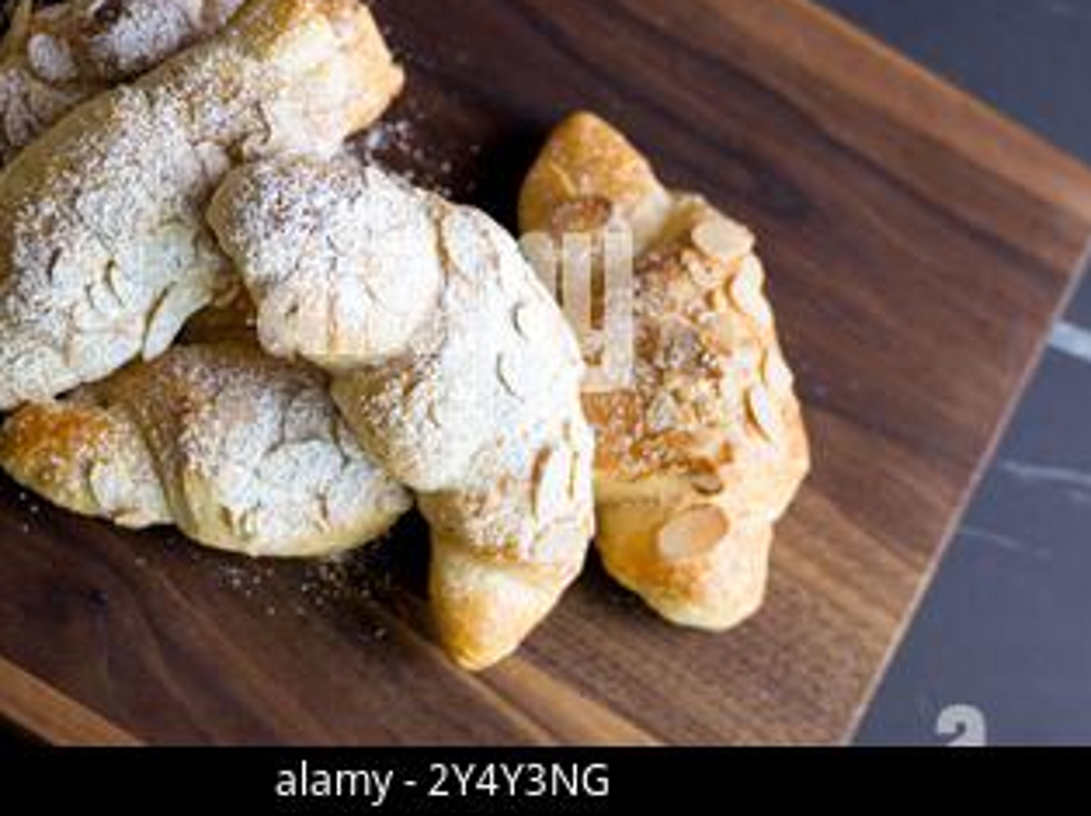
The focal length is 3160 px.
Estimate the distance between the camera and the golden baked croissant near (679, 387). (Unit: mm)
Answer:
752 millimeters
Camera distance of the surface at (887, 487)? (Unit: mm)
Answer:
802 millimeters
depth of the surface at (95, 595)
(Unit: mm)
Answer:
755 millimeters
